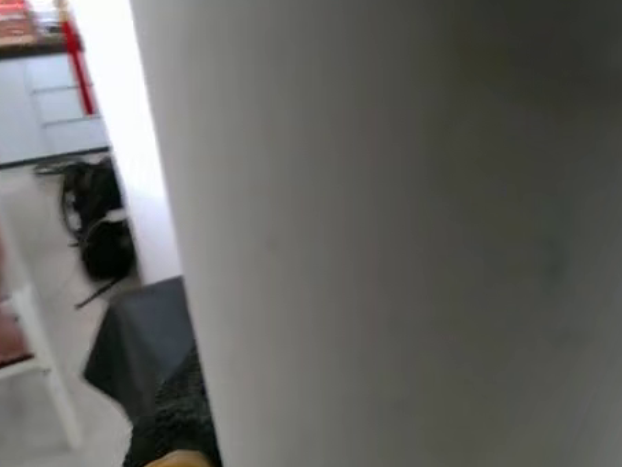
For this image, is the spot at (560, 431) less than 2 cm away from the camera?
no
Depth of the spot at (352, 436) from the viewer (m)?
0.055 m
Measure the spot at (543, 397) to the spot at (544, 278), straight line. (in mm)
13 mm
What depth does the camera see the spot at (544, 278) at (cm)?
4.7 cm
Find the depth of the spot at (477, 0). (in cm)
4.0 cm
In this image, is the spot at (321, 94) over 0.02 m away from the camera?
yes
